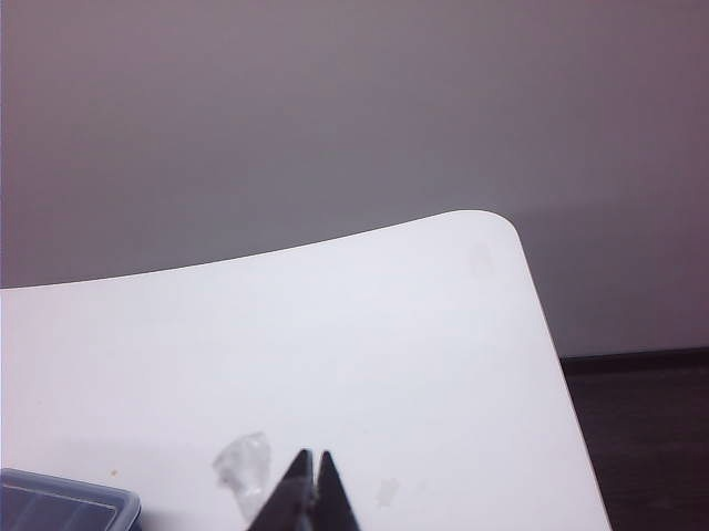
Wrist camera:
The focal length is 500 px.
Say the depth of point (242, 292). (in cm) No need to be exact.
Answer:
46
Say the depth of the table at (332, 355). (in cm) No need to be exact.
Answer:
38
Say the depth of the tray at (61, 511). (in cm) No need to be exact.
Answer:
28
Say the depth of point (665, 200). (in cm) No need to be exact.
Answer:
76
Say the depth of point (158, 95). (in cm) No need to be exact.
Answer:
71
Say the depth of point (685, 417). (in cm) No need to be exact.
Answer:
102
